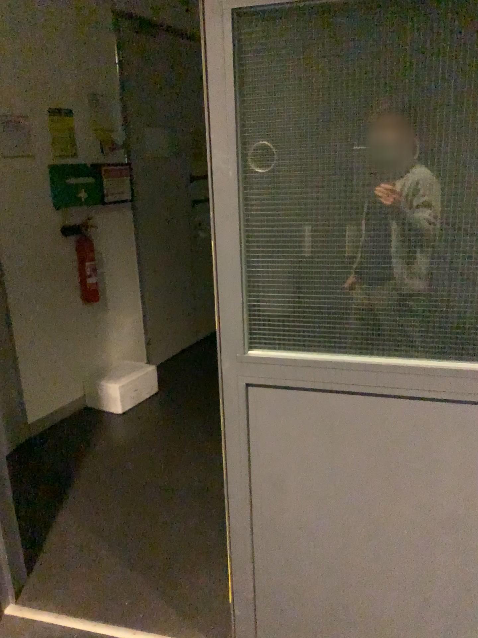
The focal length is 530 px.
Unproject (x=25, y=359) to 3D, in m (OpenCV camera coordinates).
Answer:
(-1.22, 0.27, 3.04)

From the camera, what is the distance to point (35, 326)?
309 cm

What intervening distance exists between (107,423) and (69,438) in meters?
0.26

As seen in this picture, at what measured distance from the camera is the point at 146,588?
1989mm

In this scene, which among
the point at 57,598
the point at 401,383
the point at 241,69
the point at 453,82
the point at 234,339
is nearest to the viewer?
the point at 453,82

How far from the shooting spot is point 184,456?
9.46ft

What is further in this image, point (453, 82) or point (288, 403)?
point (288, 403)

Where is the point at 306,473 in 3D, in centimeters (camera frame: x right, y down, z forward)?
(18, 44, 144)

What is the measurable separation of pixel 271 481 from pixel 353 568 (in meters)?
0.34

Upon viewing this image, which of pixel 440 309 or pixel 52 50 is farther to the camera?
pixel 52 50

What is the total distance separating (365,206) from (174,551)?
163 centimetres

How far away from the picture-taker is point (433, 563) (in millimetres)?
1413

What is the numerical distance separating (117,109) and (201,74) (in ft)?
8.45

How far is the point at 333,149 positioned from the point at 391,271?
1.02 feet

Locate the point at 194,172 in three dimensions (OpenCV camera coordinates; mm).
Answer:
(-371, -1184, 4504)

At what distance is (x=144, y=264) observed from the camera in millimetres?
3986

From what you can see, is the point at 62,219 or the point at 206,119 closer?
the point at 206,119

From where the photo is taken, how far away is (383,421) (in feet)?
4.40

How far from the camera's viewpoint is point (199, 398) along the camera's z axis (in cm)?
359

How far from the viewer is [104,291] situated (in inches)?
143

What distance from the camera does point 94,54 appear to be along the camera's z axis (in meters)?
3.31

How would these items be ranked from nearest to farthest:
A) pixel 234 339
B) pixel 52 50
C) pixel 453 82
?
pixel 453 82 → pixel 234 339 → pixel 52 50

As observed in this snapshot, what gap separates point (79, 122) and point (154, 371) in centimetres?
182
